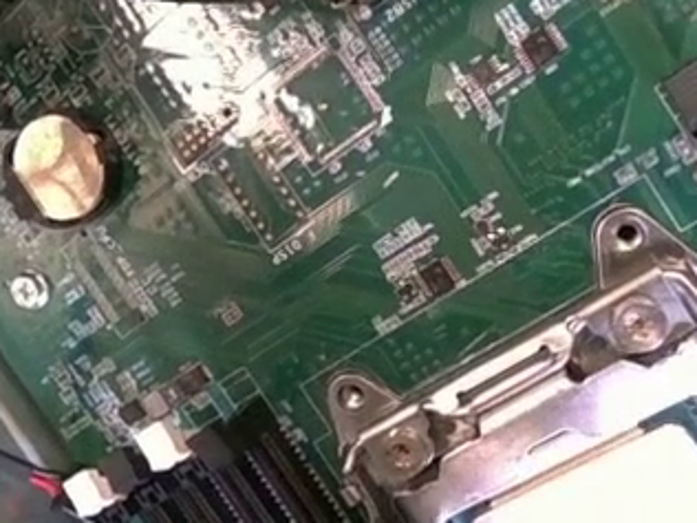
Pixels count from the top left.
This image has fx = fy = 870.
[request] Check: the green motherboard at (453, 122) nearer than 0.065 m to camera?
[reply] no
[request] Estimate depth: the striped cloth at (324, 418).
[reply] I can't see the striped cloth here.
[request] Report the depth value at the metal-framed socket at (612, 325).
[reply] 0.141 m
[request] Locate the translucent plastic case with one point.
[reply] This image doesn't seem to have a translucent plastic case in it.
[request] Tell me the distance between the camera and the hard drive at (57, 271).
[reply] I don't see any hard drive in this image.
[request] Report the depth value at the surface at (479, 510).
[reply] 0.154 m
